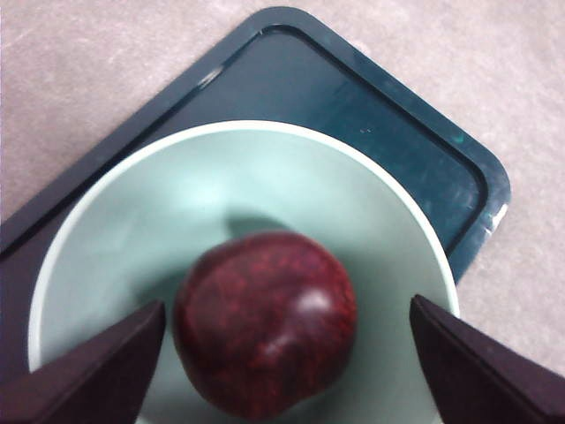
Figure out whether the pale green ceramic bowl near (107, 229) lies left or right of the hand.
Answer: Looks like left.
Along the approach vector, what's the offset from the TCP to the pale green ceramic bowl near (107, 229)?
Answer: I'd say 1.2 cm.
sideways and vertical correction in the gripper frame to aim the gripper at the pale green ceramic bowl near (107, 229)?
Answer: To line the gripper up with the pale green ceramic bowl near (107, 229) in its own frame, it should move 5.8 cm to the left and 2.2 cm up.
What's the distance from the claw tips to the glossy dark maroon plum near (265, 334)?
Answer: The glossy dark maroon plum near (265, 334) is 1.7 cm away.
